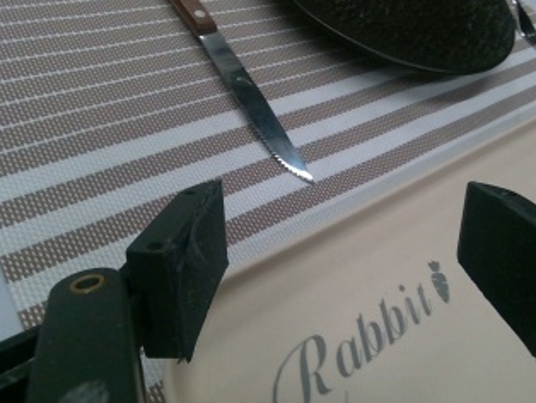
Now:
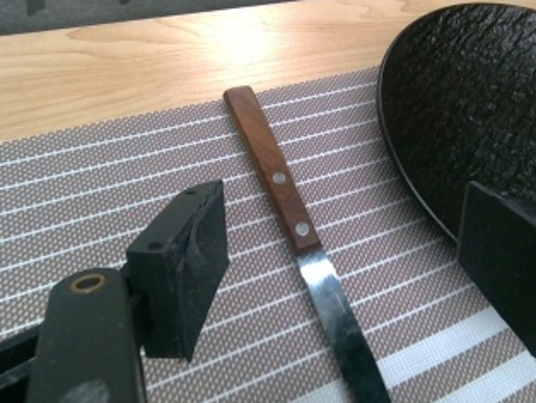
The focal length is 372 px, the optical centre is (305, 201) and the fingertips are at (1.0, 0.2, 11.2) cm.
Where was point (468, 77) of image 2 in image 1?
out of view
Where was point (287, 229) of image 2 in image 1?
[188, 15]
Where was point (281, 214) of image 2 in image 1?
[184, 8]
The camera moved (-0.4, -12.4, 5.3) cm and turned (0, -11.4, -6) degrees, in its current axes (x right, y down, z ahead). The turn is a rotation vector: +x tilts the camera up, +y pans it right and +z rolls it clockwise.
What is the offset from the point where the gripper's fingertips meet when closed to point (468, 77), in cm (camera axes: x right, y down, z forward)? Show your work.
Match in image 1: out of view, so can't triangulate
Estimated depth ≈ 22.4 cm
Right of the camera = (x - centre x) × depth / focal length = (468 - 305) × 22.4 / 372 = 9.8 cm
Down from the camera = (y - centre y) × depth / focal length = (77 - 201) × 22.4 / 372 = -7.5 cm
From the fingertips = (right, down, depth) - fingertips = (9.8, -7.5, 22.4) - (1.0, 0.2, 11.2) = (8.8, -7.7, 11.2) cm
Between the fingers? no
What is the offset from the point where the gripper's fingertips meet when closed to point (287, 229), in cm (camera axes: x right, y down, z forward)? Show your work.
Match in image 1: (188, 15)
Lens distortion: small
Corrected for the turn = (188, 15) rotated by (0, 11.4, 6) degrees = (284, 15)
Parallax in y = 15 - 229 = -214 px
Pixels from centre = 15 - 201 = -186 px
Depth = (focal length × move down - pixels from centre × move ahead) / parallax = (372 × (-12.4) - (-186) × 5.3) / (-214) = (-4612.8 - (-985.8)) / (-214) = -3627 / (-214) = 16.9 cm
Right of the camera = (x - centre x) × depth / focal length = (287 - 305) × 16.9 / 372 = -0.8 cm
Down from the camera = (y - centre y) × depth / focal length = (229 - 201) × 16.9 / 372 = 1.3 cm
From the fingertips = (right, down, depth) - fingertips = (-0.8, 1.3, 16.9) - (1.0, 0.2, 11.2) = (-1.8, 1.1, 5.7) cm
Between the fingers? no
